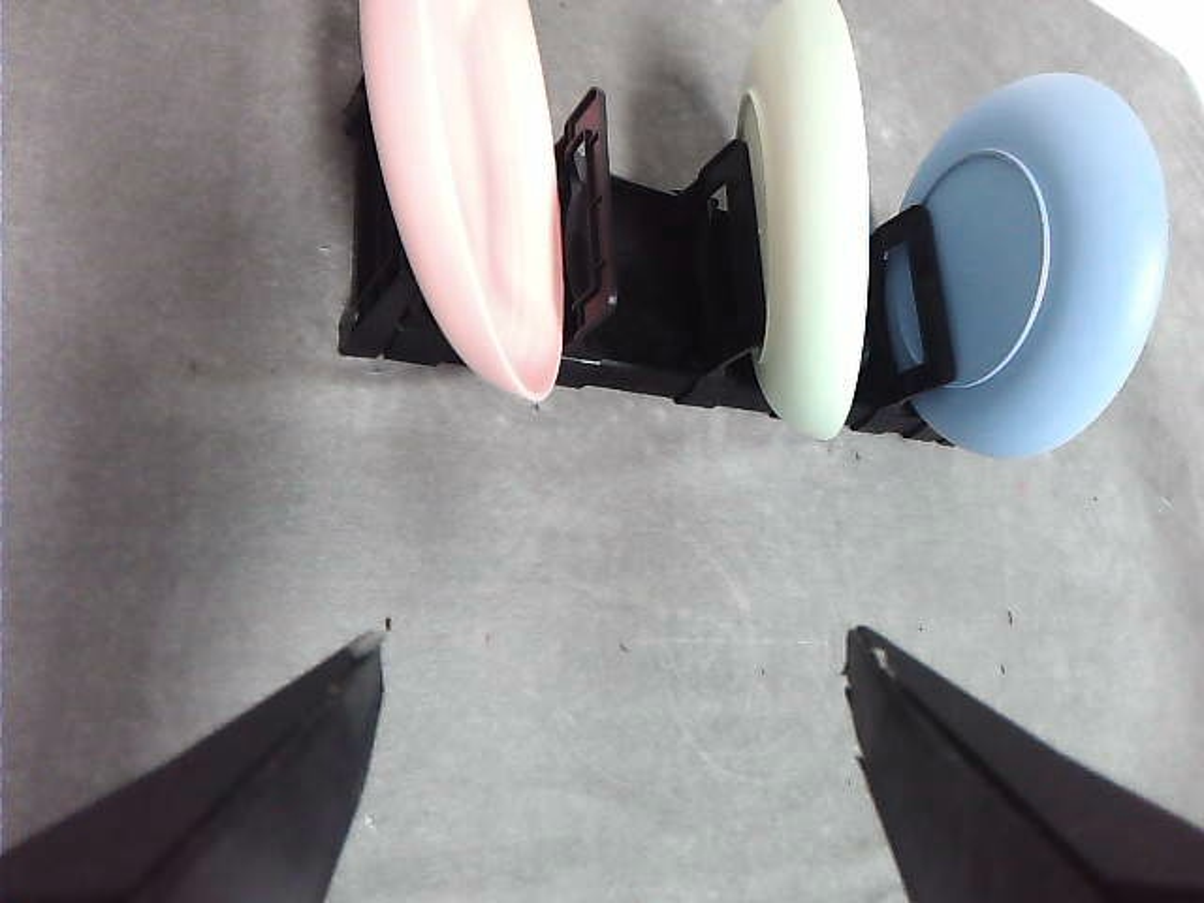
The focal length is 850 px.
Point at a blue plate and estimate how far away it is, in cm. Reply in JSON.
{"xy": [1043, 189], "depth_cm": 38.9}
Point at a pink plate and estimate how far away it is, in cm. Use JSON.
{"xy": [482, 149], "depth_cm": 34.1}
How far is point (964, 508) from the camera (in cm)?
55.0
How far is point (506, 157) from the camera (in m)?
0.36
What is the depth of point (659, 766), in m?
0.39
